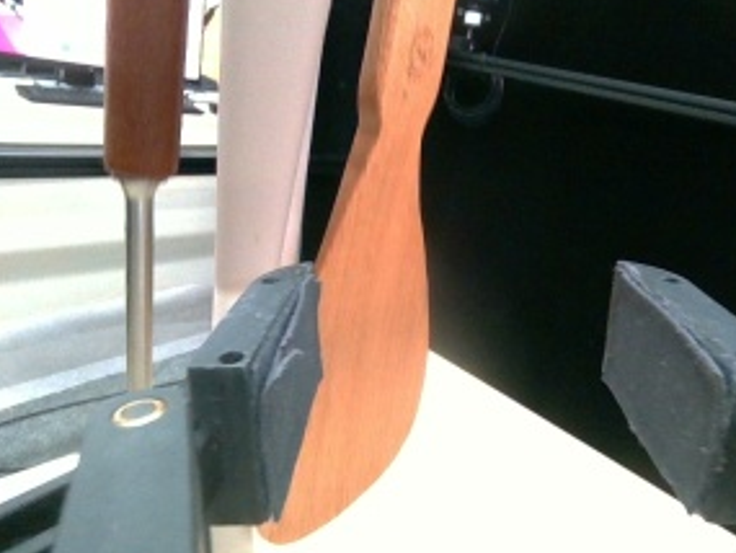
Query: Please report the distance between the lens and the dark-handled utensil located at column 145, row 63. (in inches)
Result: 5.2 in
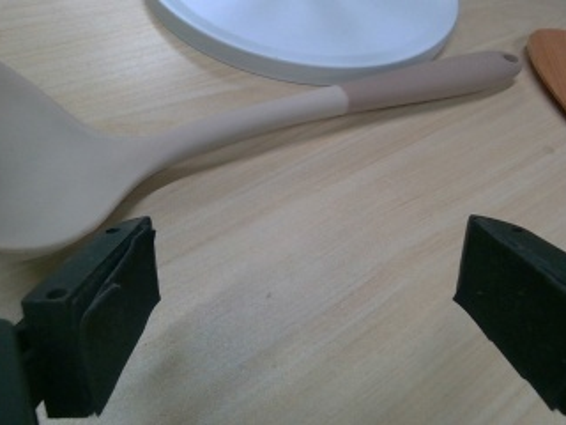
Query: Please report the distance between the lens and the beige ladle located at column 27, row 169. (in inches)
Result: 5.6 in
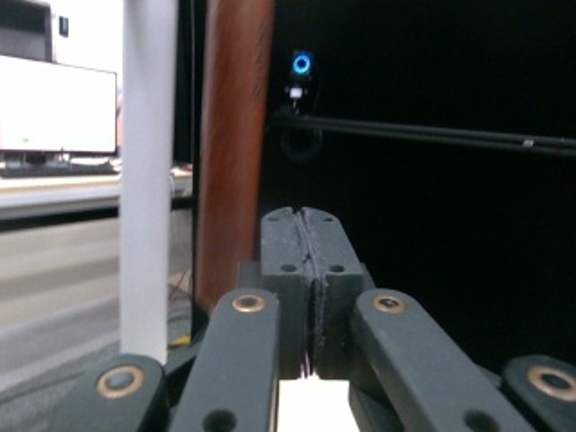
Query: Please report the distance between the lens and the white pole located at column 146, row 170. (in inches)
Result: 5.8 in
